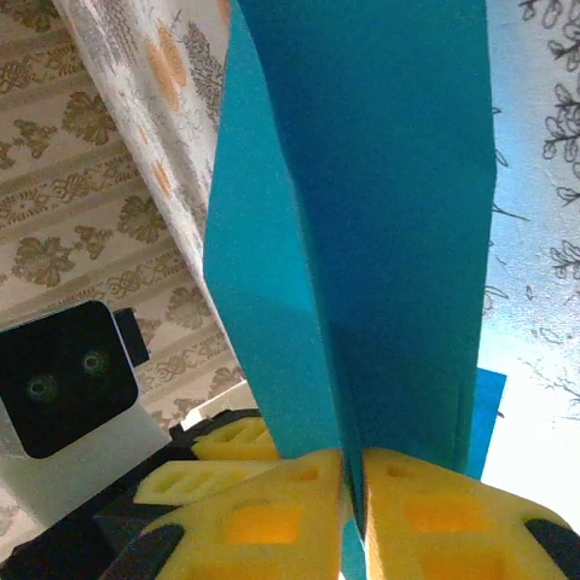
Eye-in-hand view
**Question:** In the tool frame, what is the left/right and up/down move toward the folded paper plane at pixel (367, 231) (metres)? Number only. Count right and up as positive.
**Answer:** (0.002, 0.047)

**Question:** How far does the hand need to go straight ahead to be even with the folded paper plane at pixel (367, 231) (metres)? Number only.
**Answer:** 0.007

